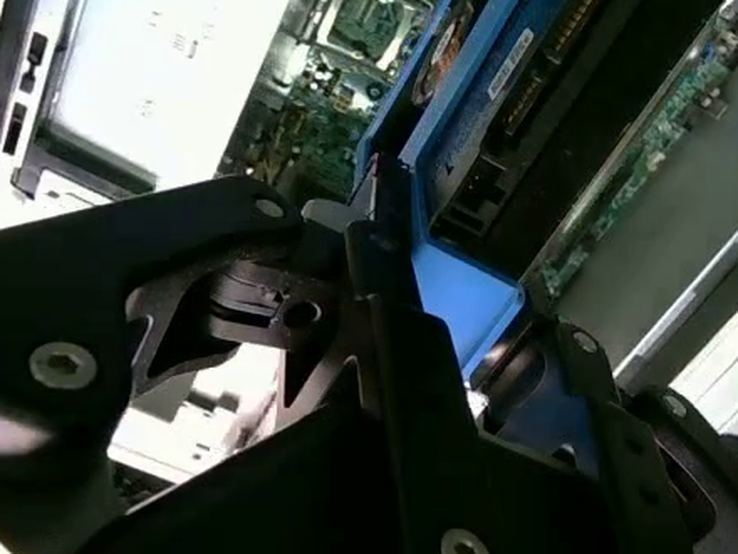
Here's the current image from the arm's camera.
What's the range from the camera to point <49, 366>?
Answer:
6.8 centimeters.
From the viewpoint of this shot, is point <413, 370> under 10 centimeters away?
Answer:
Yep.
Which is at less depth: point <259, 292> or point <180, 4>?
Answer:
Point <259, 292>.
